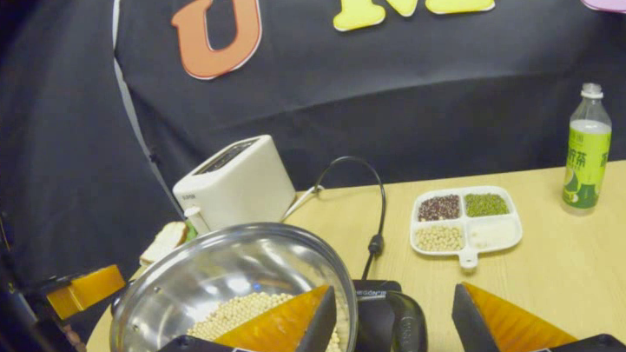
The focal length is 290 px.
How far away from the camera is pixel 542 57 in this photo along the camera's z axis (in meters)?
0.39

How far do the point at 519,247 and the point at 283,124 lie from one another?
0.59 m

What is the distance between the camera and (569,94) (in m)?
0.39

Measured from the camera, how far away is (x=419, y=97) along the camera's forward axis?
54.8cm

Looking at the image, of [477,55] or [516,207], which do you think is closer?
[516,207]

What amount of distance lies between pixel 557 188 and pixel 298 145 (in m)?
0.59

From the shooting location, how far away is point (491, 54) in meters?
0.44

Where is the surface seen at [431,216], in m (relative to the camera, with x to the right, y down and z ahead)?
(0.176, 0.070, 0.388)

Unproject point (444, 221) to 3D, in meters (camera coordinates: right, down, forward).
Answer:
(0.186, 0.075, 0.363)

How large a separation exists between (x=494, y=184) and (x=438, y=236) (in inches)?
7.34

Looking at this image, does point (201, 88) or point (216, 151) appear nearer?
point (201, 88)

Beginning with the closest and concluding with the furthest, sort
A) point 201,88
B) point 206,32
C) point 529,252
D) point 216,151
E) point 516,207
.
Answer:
point 529,252 → point 516,207 → point 206,32 → point 201,88 → point 216,151

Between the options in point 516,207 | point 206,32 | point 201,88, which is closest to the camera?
point 516,207

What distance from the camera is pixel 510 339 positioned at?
0.07 metres

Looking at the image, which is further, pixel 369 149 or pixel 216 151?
pixel 216 151

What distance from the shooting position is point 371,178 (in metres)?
0.67

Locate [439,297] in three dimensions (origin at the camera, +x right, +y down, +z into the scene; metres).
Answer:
(0.136, 0.160, 0.268)

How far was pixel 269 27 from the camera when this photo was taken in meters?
0.58

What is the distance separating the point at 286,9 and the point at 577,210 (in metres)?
0.73

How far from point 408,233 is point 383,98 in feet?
1.14

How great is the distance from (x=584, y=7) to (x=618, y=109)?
0.30 meters

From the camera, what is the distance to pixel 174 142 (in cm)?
75.4

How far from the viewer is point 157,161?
0.79m
